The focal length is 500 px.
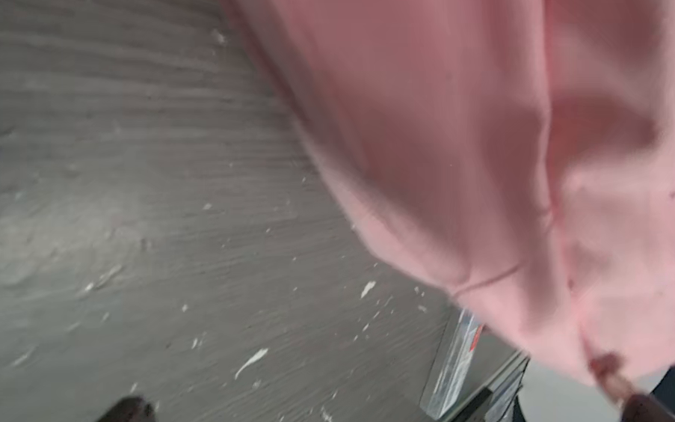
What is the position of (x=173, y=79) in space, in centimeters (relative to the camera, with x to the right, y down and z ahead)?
(-4.1, -3.2, 12.8)

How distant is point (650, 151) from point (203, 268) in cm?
12.9

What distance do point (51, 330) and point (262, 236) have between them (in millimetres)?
68

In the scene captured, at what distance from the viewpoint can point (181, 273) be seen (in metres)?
0.159

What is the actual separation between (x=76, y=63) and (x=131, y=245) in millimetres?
49

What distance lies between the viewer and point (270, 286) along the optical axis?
0.648ft

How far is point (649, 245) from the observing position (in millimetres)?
100

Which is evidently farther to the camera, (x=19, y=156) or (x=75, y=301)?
(x=75, y=301)

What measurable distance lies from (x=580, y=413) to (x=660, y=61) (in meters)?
0.813

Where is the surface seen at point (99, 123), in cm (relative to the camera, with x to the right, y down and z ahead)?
(-5.4, -2.0, 11.9)

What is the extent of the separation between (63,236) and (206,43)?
0.181ft

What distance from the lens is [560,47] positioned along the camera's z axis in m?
0.085

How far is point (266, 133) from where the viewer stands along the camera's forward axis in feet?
0.527

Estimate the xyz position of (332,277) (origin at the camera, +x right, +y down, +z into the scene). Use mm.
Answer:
(-1, 26, 231)

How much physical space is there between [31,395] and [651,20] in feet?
0.519

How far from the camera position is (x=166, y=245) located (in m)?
0.150

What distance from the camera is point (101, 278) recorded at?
139mm

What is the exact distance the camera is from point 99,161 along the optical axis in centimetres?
12.3

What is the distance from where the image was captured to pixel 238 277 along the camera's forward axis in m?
0.181
